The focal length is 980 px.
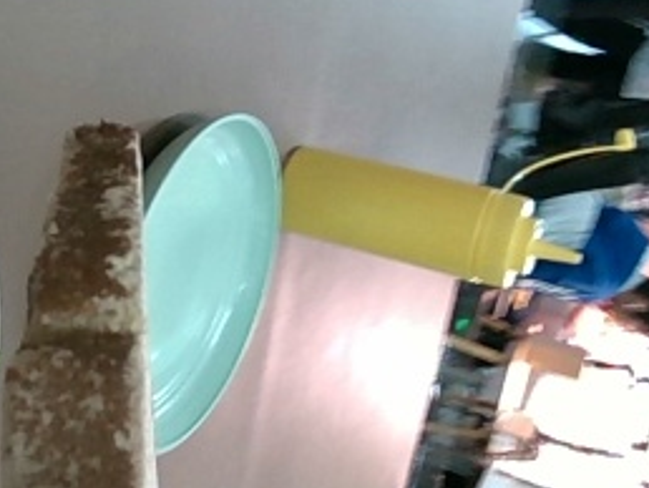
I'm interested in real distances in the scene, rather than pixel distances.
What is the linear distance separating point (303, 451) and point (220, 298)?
1.255ft

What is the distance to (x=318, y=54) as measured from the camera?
724 mm

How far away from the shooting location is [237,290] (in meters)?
0.653

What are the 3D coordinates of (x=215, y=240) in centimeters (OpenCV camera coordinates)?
(-7.0, -0.2, 61.5)

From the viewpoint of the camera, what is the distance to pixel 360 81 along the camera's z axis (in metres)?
0.843

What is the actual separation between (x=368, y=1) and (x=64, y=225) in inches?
26.41

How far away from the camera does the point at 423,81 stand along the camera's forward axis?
1044 millimetres

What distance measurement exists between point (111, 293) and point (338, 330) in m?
0.837

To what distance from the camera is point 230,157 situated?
588mm

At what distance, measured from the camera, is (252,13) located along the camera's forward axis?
59.9 centimetres

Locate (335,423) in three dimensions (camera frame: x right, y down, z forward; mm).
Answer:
(10, 196, 1078)

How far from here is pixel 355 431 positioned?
46.58 inches

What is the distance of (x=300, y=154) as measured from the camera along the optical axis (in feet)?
2.352

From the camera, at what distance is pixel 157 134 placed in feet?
1.712

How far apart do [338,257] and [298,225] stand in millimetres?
196

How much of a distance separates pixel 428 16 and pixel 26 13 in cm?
65.9

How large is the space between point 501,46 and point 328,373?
62.8 cm

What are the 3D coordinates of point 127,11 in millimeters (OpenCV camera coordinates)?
(-95, -112, 462)
